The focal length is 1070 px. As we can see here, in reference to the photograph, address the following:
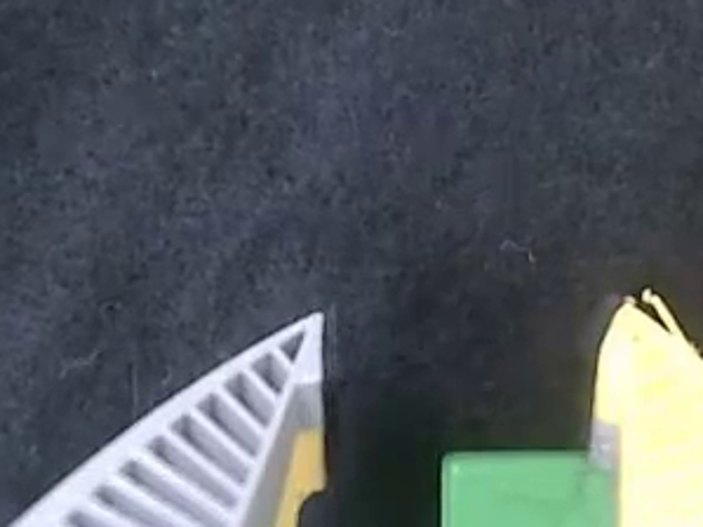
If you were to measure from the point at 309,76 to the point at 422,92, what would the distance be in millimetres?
14

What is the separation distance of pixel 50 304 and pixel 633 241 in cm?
7.4

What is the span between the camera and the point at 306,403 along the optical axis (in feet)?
0.375

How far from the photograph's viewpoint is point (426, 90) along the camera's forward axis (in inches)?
5.24

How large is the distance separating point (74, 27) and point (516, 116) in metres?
0.057

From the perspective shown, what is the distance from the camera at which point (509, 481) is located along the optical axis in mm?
127

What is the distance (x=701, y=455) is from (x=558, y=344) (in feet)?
0.114

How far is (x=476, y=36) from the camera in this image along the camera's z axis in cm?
13.2

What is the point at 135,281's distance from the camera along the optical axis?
0.136 m

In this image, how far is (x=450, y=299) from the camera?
13.5 cm

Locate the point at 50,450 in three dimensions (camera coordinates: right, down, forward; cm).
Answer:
(-3.8, 2.3, 13.8)

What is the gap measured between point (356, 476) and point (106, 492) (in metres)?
0.045

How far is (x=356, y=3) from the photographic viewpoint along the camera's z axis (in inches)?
5.22

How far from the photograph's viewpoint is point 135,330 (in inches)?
5.38

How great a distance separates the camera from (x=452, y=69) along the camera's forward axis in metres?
0.133

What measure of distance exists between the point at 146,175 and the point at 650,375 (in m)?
0.066

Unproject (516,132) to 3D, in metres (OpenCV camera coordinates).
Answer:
(0.021, -0.016, 0.133)

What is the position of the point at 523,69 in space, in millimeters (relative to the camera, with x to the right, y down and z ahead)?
(22, -24, 133)
